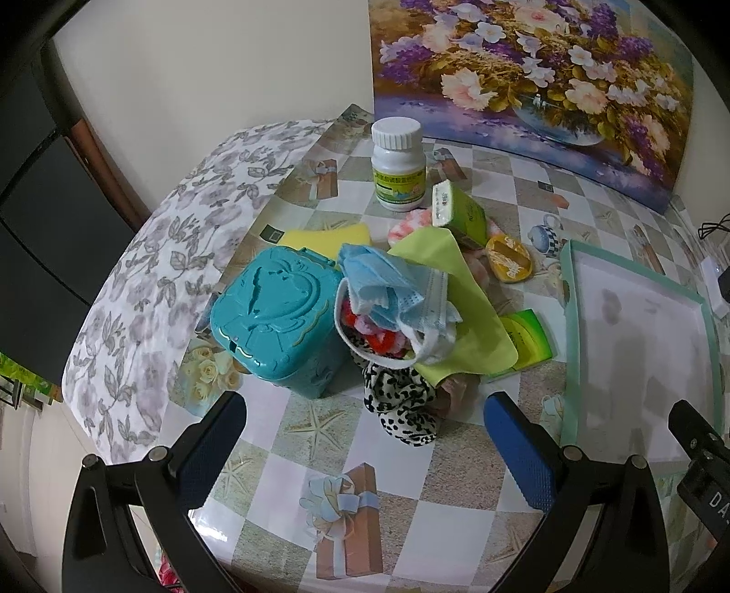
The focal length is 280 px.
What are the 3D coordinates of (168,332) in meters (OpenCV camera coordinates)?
(-0.228, 0.022, 0.269)

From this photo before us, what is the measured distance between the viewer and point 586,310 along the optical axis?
21.7 cm

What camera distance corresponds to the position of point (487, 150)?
14.35 inches

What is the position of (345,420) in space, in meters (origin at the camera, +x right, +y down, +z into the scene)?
(-0.015, 0.084, 0.209)

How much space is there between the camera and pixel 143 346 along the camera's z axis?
26.6 cm

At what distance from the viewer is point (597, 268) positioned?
0.24 metres

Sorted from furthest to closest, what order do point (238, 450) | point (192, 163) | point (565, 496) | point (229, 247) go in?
point (192, 163)
point (229, 247)
point (238, 450)
point (565, 496)

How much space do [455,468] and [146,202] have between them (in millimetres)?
1457

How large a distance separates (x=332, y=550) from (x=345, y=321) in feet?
0.57

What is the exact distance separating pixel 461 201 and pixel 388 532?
0.28m

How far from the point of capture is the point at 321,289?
0.16 metres

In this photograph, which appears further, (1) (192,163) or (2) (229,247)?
(1) (192,163)

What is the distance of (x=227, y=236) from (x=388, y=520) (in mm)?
362

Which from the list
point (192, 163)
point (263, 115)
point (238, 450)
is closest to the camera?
point (238, 450)

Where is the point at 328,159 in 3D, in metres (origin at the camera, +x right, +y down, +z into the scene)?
(-0.053, -0.232, 0.375)

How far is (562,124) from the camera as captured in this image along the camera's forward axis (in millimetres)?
281

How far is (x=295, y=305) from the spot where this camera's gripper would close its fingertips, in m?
0.06

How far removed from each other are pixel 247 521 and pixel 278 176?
44.4 centimetres

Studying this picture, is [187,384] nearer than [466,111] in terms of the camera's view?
Yes

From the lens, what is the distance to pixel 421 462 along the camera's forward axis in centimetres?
18.5

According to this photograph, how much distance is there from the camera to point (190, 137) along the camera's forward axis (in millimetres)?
598

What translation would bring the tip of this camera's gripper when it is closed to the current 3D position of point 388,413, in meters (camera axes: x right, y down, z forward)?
(0.016, 0.027, 0.035)

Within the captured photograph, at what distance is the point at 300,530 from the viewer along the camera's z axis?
0.538 ft

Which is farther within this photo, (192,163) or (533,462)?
(192,163)

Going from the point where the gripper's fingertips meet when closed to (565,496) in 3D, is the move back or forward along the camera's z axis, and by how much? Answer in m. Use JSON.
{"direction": "back", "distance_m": 0.085}

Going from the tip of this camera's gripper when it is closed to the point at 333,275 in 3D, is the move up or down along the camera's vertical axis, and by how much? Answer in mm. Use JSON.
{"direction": "up", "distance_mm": 58}

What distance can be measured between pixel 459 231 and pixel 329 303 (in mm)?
147
